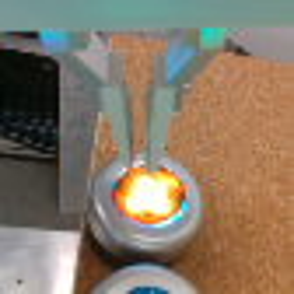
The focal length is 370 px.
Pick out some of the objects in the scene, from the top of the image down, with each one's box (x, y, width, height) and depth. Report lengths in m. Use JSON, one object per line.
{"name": "black keyboard", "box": [0, 49, 60, 105], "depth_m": 1.601}
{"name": "silver round tin", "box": [88, 158, 115, 104], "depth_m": 0.194}

